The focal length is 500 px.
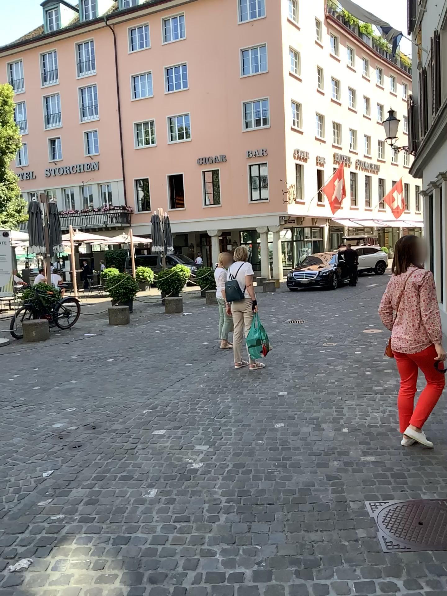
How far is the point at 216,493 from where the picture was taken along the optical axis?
3.24 m

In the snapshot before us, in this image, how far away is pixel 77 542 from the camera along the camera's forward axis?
278cm

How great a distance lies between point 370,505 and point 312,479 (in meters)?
0.48

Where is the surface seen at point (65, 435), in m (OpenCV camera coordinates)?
(-1.43, 1.25, 4.48)

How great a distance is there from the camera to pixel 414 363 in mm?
3729

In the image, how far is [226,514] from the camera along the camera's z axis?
9.75 feet

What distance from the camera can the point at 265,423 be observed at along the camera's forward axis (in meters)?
4.50

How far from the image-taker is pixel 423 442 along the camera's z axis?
146 inches

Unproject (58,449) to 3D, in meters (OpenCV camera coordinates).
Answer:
(-1.39, 1.28, 4.16)

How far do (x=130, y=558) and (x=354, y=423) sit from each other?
2.39 meters

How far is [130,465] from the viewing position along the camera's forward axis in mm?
3752

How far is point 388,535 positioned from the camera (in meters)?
2.65

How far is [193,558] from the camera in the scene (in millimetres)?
2578

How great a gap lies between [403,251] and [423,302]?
397mm

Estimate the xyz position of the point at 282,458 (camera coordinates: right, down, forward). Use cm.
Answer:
(43, 122, 372)
